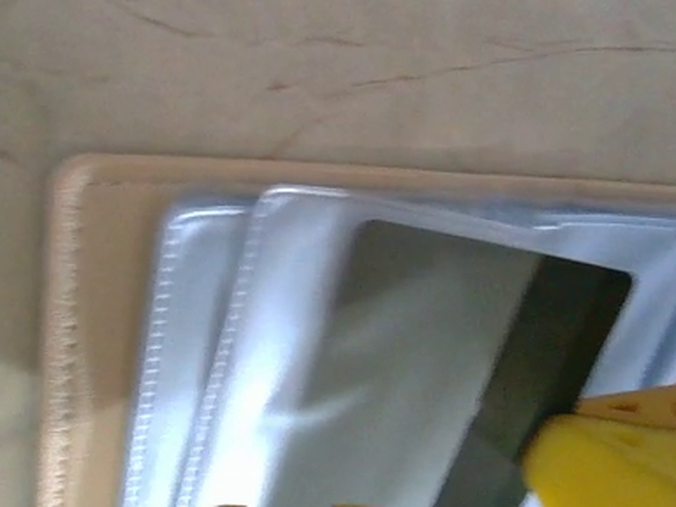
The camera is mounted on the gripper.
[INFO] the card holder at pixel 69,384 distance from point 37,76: 5 centimetres
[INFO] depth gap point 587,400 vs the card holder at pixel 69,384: 4 centimetres
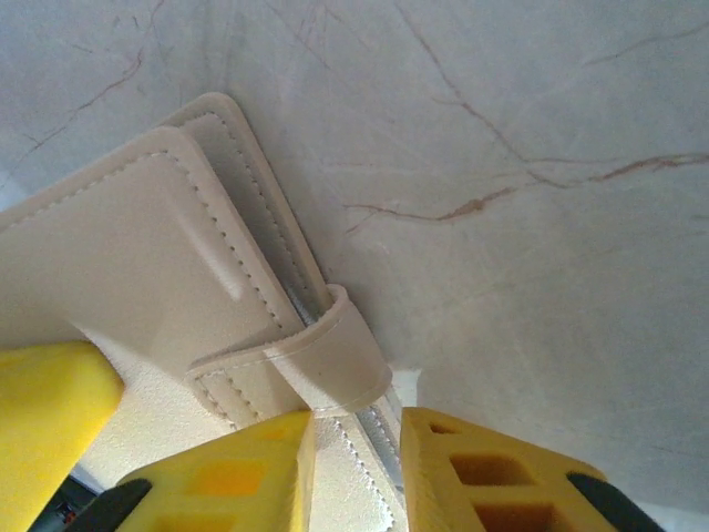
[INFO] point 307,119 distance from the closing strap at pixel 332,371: 5 centimetres
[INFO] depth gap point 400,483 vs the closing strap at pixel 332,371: 2 centimetres
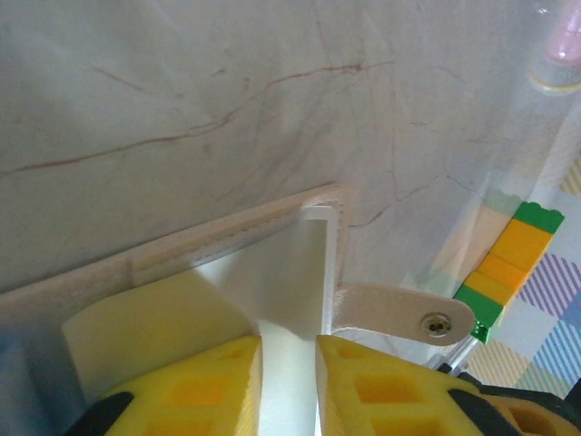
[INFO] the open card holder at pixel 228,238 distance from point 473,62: 10 centimetres
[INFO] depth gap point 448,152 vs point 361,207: 3 centimetres
